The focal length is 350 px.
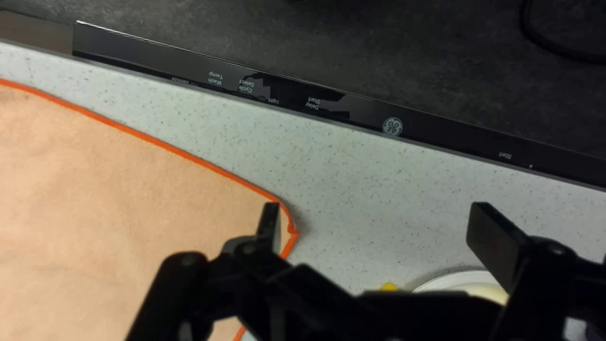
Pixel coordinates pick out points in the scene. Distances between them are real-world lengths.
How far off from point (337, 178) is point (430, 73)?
97.8 centimetres

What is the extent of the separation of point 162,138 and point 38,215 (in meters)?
0.133

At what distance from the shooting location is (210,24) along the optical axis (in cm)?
109.4

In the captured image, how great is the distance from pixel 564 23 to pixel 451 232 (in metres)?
1.146

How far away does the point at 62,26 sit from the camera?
107.3 cm

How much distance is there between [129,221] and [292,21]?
3.086ft

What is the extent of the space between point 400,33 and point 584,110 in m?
0.700

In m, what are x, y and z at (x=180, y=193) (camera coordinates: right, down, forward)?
(-0.107, 0.020, 0.305)

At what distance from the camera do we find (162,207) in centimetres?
30.8

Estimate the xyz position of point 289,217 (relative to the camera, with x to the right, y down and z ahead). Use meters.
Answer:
(-0.012, 0.042, 0.309)

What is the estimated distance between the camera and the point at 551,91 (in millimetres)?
1168

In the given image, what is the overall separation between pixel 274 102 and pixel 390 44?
35.12 inches

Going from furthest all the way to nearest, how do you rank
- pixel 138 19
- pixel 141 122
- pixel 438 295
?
pixel 138 19 > pixel 141 122 > pixel 438 295

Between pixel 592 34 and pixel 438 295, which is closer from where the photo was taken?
pixel 438 295

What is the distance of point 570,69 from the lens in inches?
45.41

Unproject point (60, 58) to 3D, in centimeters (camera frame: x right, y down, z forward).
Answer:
(-18.7, -8.6, 26.9)

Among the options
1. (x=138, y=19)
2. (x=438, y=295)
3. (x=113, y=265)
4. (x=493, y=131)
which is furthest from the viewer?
(x=138, y=19)

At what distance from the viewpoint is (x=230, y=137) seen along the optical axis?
0.292 meters

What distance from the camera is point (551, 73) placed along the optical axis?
1152mm

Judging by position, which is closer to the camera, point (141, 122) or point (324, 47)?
point (141, 122)

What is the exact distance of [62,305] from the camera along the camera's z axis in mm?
335

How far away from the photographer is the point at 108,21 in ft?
3.582

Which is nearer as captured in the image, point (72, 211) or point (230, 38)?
point (72, 211)
